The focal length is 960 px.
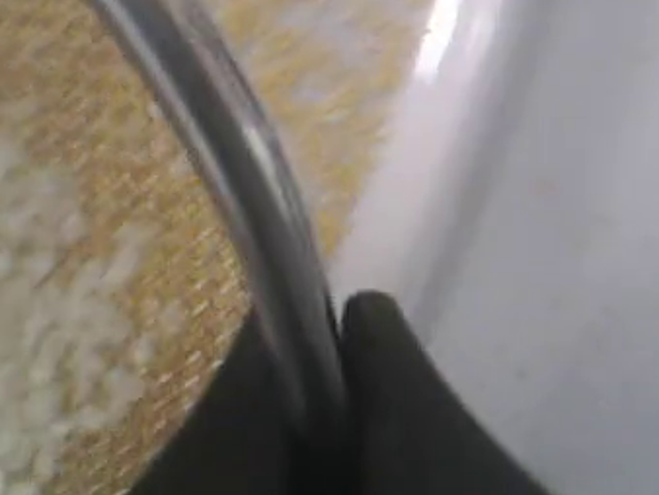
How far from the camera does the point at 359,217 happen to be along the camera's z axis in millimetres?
207

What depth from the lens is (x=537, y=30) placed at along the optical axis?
0.678 feet

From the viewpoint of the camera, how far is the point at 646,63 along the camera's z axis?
0.209 meters

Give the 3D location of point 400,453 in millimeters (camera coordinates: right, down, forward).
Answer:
(6, 19, 90)

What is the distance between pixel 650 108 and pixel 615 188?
0.019m

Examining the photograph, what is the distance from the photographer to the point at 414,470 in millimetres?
83

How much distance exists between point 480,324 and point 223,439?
0.136 metres

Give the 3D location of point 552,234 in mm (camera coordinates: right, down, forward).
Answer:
(50, -3, 216)

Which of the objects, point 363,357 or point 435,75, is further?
point 435,75

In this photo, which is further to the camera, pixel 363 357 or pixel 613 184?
pixel 613 184

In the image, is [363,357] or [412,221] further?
[412,221]

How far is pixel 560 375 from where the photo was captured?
8.71 inches

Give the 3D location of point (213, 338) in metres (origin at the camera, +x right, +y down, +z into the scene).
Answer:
(-0.017, 0.013, 0.143)

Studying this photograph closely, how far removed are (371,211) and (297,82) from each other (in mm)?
32

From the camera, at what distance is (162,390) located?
0.144 m

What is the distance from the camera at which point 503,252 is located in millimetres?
217

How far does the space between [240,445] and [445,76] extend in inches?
5.07

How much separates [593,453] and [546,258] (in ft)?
0.149

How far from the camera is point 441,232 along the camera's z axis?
0.703ft

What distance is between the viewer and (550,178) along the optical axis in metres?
0.213

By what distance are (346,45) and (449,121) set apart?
2.7 cm
